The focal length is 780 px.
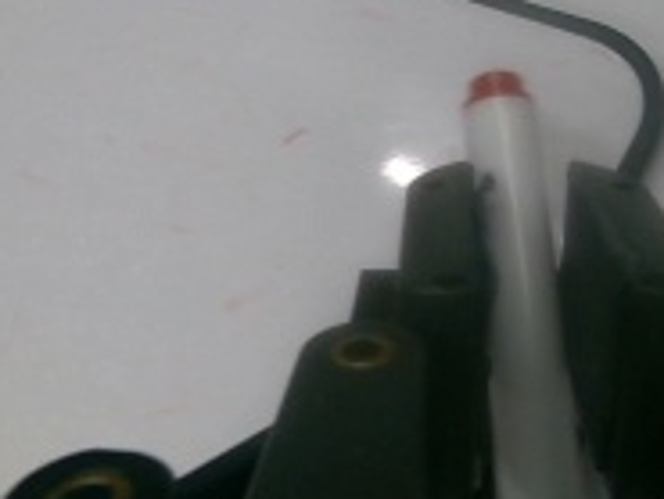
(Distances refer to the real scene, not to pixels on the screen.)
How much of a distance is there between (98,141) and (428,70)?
0.07 m

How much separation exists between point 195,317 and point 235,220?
19mm

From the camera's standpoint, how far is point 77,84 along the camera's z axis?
0.573 feet

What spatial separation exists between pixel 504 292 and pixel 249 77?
8.4 centimetres

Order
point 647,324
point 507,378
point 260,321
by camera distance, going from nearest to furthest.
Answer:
1. point 647,324
2. point 507,378
3. point 260,321

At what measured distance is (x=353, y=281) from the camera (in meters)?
0.13

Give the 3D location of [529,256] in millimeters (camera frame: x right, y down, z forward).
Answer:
(25, 1, 95)

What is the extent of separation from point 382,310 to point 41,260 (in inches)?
3.66

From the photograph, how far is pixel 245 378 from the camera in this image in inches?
5.05

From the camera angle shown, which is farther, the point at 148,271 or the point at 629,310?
the point at 148,271

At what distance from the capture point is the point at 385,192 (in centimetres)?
13.4

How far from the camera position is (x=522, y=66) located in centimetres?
13.6

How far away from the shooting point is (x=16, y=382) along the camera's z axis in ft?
0.47

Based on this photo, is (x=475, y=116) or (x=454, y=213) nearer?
(x=454, y=213)

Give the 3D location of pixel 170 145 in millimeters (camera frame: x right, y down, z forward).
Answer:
(-30, -20, 157)

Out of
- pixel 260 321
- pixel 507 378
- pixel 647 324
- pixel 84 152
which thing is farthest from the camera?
pixel 84 152

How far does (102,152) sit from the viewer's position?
0.16 m

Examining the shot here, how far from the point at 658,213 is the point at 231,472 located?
2.06 inches

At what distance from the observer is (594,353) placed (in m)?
0.08

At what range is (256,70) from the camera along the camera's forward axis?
0.16 m

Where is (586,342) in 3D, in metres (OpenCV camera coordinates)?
(0.028, 0.010, 0.083)

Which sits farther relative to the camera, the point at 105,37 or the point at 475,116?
the point at 105,37
